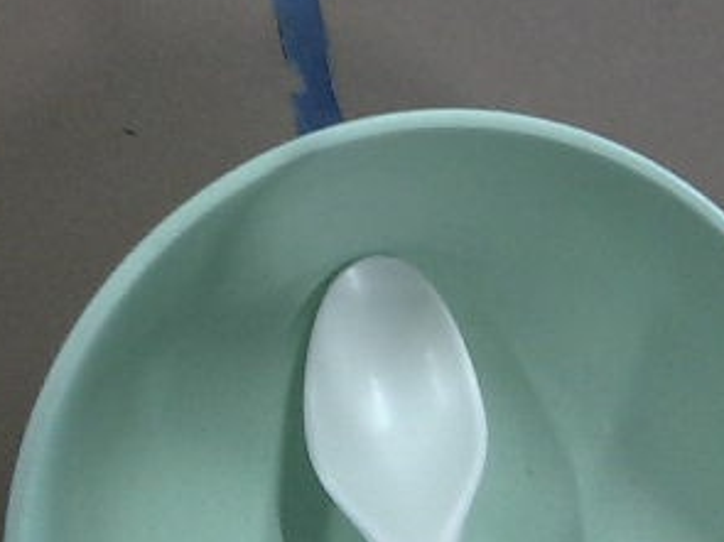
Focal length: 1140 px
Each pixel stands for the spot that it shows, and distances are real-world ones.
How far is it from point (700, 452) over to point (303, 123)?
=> 3.9 inches.
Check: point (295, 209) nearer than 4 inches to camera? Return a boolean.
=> False
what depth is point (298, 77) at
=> 8.9 inches.
